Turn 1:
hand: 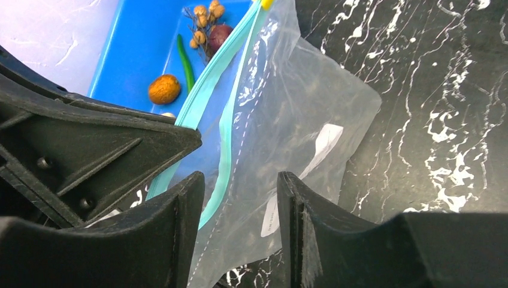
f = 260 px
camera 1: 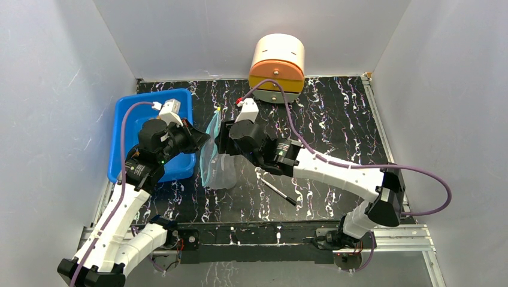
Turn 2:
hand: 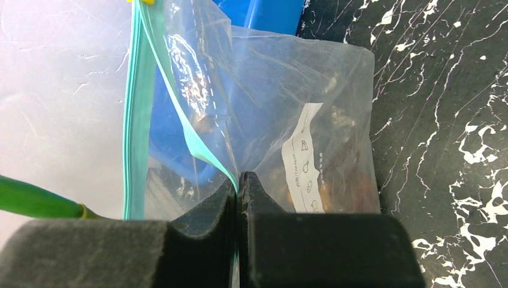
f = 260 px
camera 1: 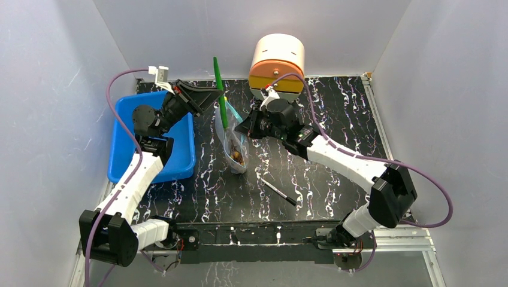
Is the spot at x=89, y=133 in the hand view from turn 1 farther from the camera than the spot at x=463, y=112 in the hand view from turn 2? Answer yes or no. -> no
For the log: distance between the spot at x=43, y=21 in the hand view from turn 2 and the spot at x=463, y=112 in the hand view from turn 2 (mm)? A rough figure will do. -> 661
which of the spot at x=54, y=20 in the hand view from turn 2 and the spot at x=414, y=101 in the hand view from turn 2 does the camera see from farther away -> spot at x=54, y=20 in the hand view from turn 2
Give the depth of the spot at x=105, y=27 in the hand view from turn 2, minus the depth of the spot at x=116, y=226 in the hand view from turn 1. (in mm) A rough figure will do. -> 454
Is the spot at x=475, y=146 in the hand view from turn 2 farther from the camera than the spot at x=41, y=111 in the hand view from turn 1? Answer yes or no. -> yes
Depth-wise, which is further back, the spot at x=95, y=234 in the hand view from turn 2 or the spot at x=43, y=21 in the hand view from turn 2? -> spot at x=43, y=21 in the hand view from turn 2
